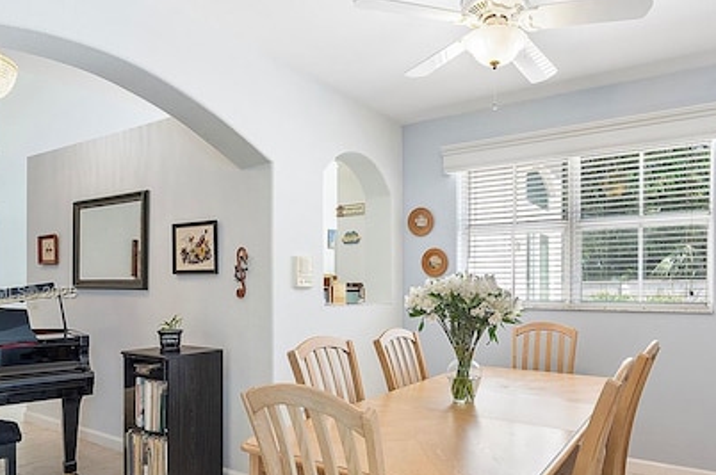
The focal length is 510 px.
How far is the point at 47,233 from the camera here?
16.3ft

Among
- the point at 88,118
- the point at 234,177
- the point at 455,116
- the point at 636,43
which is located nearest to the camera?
the point at 636,43

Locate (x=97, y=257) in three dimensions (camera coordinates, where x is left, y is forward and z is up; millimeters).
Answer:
(2124, 4504, -194)

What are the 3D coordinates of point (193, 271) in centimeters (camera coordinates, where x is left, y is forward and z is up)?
(112, 368, -26)

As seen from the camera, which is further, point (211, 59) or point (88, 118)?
point (88, 118)

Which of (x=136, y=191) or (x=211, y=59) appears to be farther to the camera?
(x=136, y=191)

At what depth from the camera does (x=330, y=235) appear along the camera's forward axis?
5608mm

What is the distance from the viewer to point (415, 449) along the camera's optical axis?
1591 millimetres

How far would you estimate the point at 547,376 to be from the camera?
108 inches

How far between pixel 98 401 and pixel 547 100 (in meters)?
4.24

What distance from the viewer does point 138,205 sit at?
4.17 metres

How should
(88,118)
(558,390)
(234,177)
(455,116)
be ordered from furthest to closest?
(88,118) > (455,116) > (234,177) > (558,390)

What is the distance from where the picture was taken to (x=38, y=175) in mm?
5120

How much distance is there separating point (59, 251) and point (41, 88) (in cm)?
251

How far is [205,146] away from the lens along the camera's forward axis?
12.2 feet

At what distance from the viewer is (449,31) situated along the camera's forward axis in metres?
2.90

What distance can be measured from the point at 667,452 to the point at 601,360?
714 mm

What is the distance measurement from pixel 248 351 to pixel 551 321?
2115 mm

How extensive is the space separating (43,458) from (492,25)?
4205 millimetres

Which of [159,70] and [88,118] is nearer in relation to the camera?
[159,70]

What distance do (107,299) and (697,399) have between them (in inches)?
175

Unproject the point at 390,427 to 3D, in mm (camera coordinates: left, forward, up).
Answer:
(-129, 1838, -721)

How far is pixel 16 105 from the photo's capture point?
6193 mm
